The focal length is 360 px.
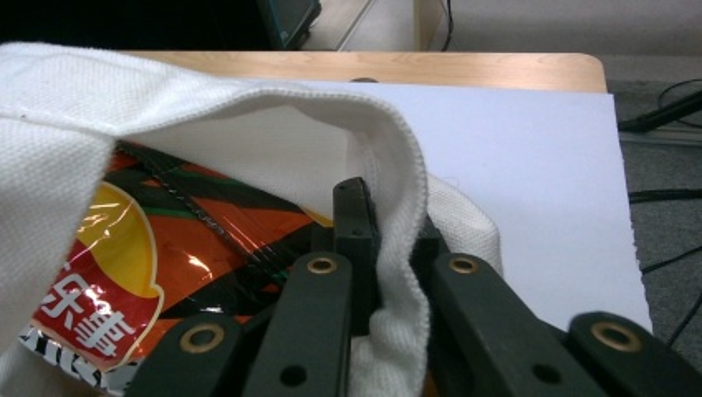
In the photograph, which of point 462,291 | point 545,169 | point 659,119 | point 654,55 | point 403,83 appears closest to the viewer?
point 462,291

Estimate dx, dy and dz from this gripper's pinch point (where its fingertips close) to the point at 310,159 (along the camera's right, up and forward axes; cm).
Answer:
(-2.3, 2.1, 1.9)

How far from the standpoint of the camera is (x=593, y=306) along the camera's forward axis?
0.205 m

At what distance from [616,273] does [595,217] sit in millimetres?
42

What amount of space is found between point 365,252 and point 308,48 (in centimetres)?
200.8

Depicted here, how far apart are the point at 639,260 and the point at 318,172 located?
1107 millimetres

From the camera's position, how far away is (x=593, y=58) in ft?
1.257

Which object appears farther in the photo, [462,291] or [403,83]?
[403,83]

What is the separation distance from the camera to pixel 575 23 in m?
1.665

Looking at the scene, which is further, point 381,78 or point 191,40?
point 191,40

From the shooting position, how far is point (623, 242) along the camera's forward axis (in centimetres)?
22.6

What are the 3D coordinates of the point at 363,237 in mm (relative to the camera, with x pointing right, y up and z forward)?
(3, -9, 78)

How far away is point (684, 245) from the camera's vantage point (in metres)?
0.922

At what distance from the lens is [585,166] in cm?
26.9

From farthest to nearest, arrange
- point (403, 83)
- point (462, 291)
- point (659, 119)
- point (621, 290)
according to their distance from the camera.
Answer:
1. point (659, 119)
2. point (403, 83)
3. point (621, 290)
4. point (462, 291)

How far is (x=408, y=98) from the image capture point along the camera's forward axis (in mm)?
360

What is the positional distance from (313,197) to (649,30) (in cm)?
203.8

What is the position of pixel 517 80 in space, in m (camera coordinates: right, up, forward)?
(0.178, 0.126, 0.382)

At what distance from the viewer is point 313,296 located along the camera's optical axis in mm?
62

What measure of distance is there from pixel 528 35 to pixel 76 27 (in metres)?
1.840

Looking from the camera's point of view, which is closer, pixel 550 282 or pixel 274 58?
pixel 550 282

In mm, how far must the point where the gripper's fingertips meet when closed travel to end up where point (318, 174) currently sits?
34

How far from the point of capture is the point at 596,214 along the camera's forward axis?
0.242 meters

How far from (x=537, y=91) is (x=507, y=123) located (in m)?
0.054

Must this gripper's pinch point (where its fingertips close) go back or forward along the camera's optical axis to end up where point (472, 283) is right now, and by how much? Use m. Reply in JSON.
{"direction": "back", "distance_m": 0.045}

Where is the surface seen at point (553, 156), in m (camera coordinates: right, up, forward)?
(0.159, 0.033, 0.280)

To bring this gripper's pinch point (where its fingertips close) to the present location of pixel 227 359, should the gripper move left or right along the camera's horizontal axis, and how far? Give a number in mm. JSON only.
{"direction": "left", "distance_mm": 26}
